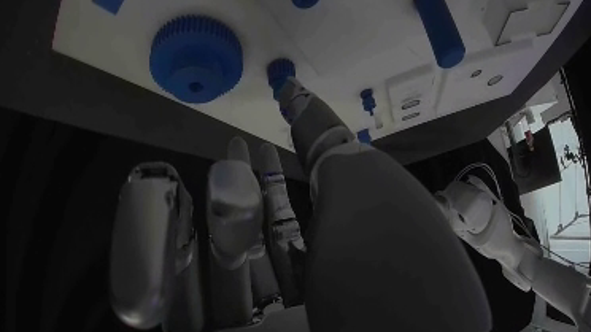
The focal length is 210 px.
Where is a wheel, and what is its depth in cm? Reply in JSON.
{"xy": [193, 59], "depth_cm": 10.2}
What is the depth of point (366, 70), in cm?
18.5
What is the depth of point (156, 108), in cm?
15.9
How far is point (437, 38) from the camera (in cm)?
9.1
